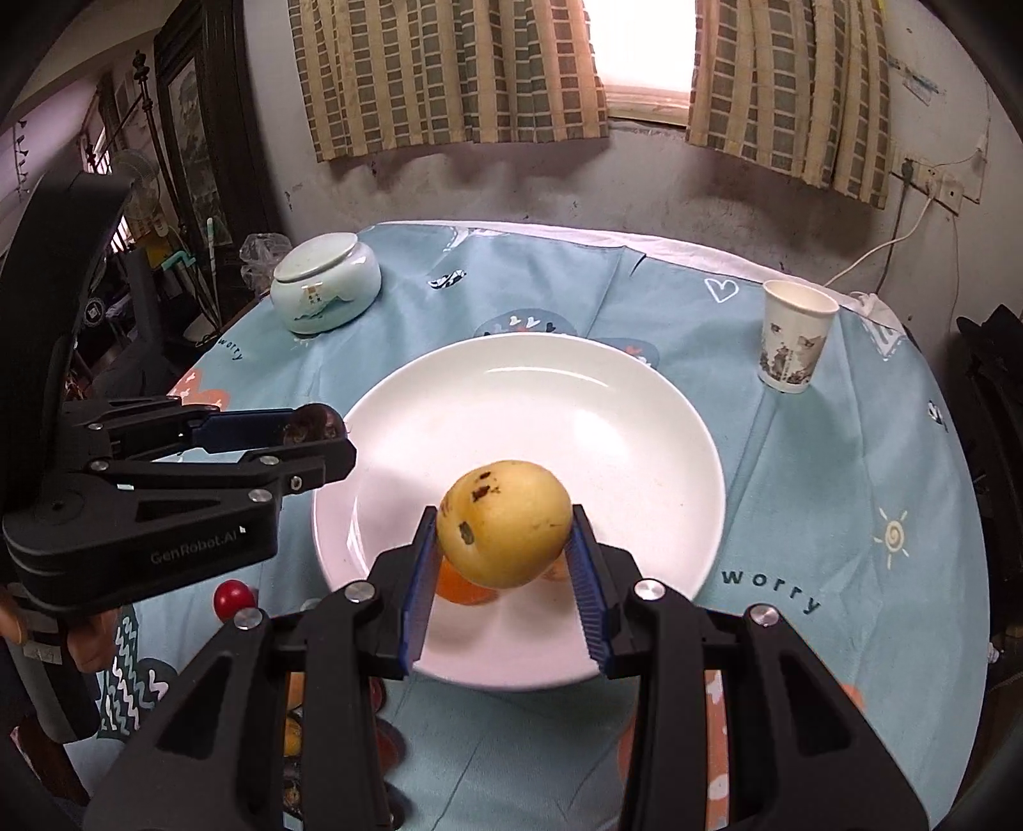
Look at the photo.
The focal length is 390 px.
Prompt: How wide do my fingers need to spread to hold the yellow fruit located at x=506, y=518? A rough figure will do. Write numbers in words.
Response: thirty-seven millimetres

Prompt: Can you tell how far the white plate located at x=577, y=408 is from the camera? A rough figure will do. Write numbers in words.
Response: two hundred eighty-five millimetres

Prompt: Checking: how far is the yellow fruit located at x=506, y=518 from my camera right now? A rough figure will do. Write numbers in words.
Response: ninety-four millimetres

